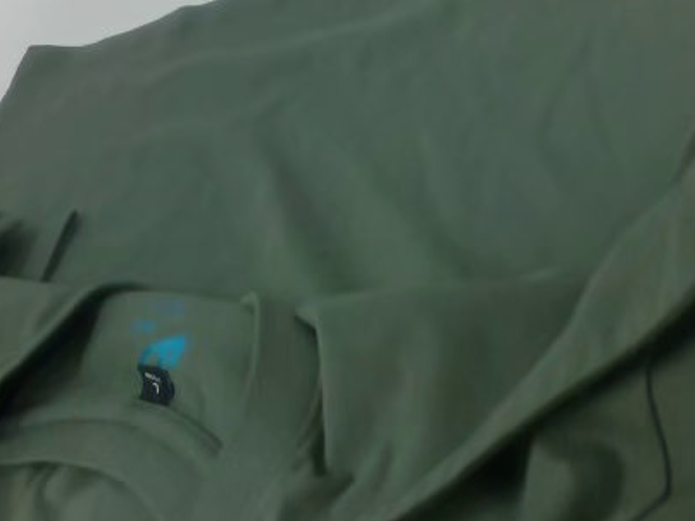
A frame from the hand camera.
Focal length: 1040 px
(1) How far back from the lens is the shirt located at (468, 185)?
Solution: about 15.0 in
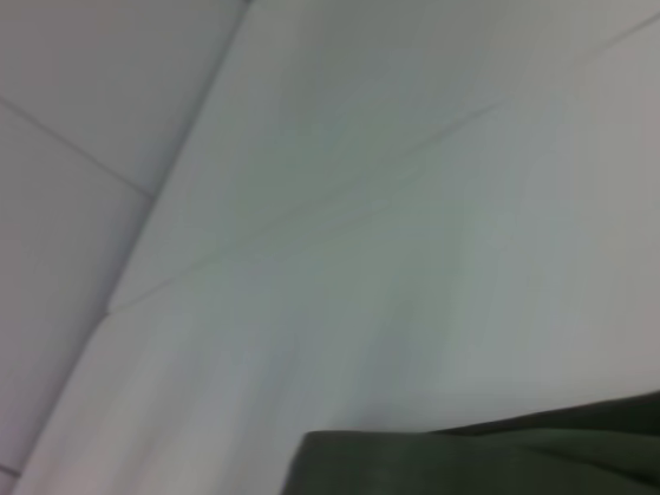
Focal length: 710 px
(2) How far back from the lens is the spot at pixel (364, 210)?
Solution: about 19.5 in
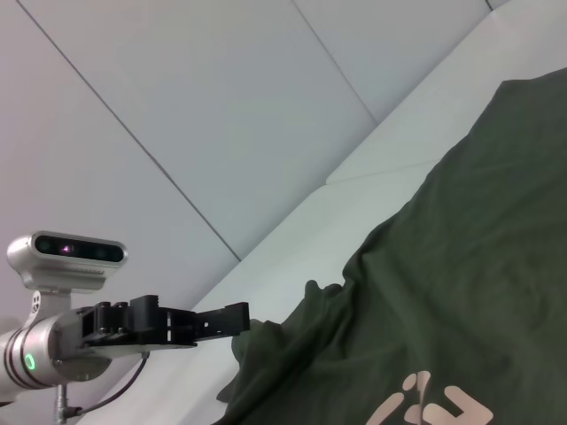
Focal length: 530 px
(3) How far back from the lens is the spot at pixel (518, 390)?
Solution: about 12.0 in
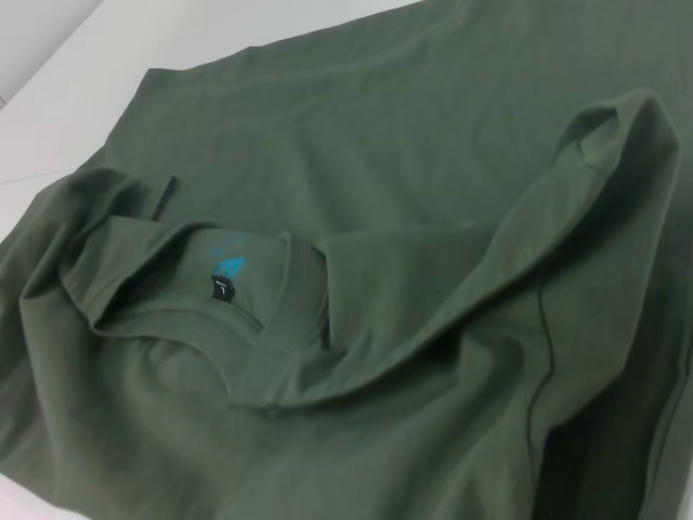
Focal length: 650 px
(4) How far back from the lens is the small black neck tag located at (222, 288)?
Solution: about 15.1 in
